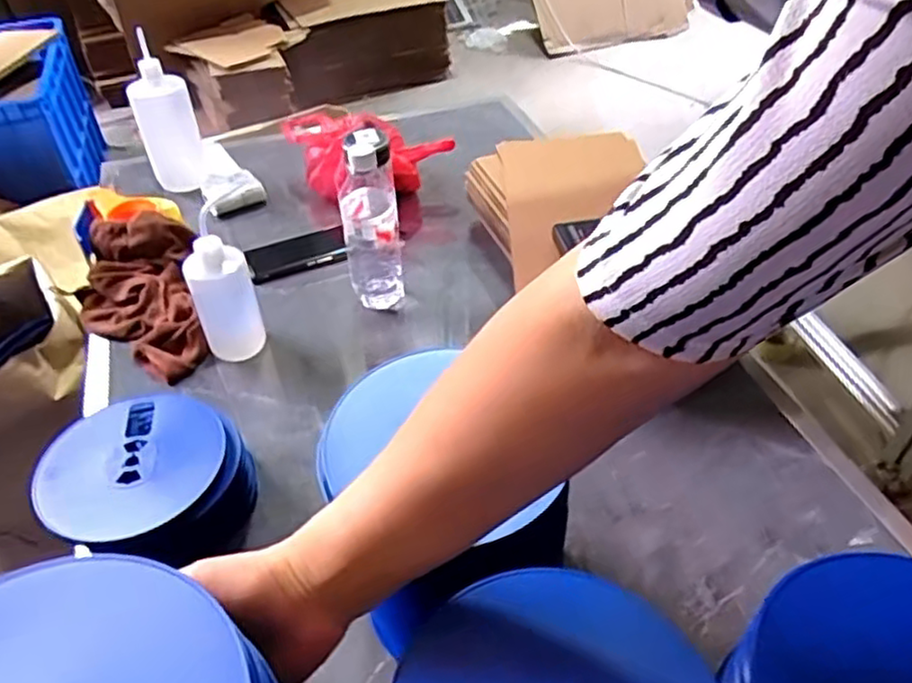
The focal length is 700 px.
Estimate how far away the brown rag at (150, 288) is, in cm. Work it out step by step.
Endpoints: (160, 213), (160, 379)
Actual size ≈ 22.5 cm
Size in the image = 379 - 213 = 166 px
Distance = focal length × actual size / size in the image = 700 × 22.5 / 166 = 94.9 cm
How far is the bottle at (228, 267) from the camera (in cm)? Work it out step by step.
Endpoints: (204, 204), (251, 358)
Actual size ≈ 19.8 cm
Size in the image = √((251 - 204)² + (358 - 204)²) = 161 px
Distance = focal length × actual size / size in the image = 700 × 19.8 / 161 = 86.1 cm
